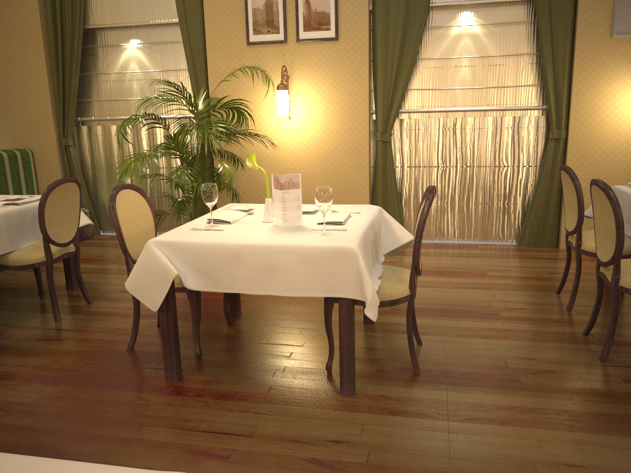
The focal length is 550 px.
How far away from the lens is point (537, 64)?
16.9 feet

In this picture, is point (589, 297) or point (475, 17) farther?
point (475, 17)

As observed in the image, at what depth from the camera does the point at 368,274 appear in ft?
7.94

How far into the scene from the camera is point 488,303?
383 cm

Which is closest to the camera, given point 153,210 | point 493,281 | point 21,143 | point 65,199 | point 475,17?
point 153,210

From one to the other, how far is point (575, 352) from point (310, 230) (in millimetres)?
1635

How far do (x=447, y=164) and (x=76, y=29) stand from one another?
13.6ft

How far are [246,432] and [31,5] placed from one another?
553cm

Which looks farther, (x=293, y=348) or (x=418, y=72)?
(x=418, y=72)

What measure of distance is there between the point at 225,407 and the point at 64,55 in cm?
494

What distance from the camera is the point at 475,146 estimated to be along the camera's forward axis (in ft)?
17.7

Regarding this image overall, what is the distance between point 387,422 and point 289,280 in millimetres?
759

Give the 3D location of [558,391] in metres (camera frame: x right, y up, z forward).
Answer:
(1.17, -0.74, 2.62)

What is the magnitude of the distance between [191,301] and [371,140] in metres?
3.17

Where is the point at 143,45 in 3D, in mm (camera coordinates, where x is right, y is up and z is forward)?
(-1865, 2065, 5917)

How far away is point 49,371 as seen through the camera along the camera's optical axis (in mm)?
2968

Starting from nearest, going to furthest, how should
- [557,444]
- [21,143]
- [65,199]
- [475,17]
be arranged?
[557,444] → [65,199] → [475,17] → [21,143]

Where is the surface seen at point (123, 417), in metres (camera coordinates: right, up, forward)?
(-0.88, -0.82, 2.49)

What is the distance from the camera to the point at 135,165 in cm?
453

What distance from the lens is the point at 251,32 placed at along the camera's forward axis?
5405mm

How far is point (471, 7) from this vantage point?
5.16 m

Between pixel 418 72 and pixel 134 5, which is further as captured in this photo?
pixel 134 5

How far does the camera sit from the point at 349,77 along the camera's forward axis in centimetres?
532
